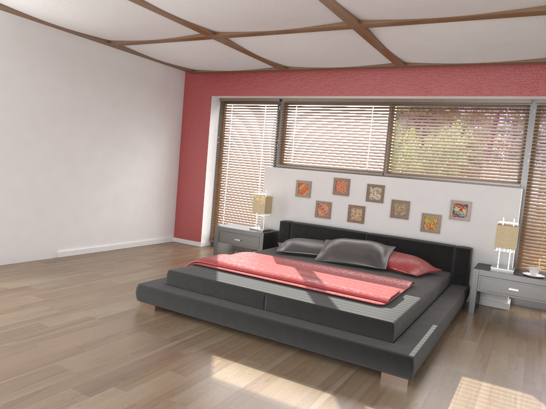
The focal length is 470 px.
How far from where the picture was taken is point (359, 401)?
8.25ft

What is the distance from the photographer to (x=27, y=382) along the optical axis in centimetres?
242

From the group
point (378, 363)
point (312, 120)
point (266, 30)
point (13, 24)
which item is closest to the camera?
point (378, 363)

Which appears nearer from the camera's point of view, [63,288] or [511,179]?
[63,288]

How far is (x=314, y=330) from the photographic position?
3.01 meters

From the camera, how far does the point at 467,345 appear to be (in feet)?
11.5

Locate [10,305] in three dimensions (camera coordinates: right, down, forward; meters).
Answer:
(-1.97, 0.76, 3.55)

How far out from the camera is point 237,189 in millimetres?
6556

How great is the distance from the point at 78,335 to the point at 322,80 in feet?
13.0

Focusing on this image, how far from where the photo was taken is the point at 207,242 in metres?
6.75

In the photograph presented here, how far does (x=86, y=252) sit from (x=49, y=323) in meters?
2.41

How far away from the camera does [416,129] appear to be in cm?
538

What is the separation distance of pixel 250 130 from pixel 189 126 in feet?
3.09

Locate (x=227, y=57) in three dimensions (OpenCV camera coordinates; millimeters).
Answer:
(-487, -1595, 5114)

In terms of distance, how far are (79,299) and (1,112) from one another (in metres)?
2.07

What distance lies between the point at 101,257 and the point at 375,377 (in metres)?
3.70

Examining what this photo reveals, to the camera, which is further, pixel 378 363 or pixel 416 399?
pixel 378 363

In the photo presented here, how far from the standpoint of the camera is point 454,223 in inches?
192

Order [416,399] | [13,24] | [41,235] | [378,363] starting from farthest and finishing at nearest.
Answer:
[41,235] > [13,24] > [378,363] > [416,399]

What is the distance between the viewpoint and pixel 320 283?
3578mm

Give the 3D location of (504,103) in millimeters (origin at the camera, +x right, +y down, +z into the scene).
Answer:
(2398, -1054, 4906)

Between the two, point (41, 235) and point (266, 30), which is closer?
point (266, 30)

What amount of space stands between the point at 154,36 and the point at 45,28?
1235mm
